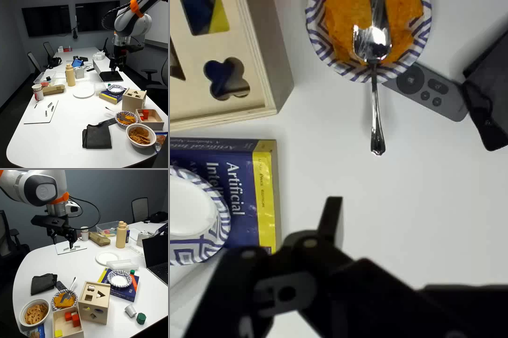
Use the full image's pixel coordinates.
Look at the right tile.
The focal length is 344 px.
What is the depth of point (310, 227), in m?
0.57
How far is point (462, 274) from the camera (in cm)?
63.9
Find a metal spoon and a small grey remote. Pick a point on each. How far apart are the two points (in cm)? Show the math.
Metal spoon: pixel (375, 112), depth ≈ 45.5 cm
Small grey remote: pixel (432, 93), depth ≈ 48.1 cm
Gap in the image plane ≈ 8.5 cm
Depth gap = 48.1 - 45.5 = 2.6 cm
Straight-line distance = √(gap in the image plane² + depth gap²) = √(8.5² + 2.6²) = 8.9 cm
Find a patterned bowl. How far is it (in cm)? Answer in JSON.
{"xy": [317, 35], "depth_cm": 41.1}
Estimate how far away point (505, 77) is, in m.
0.46
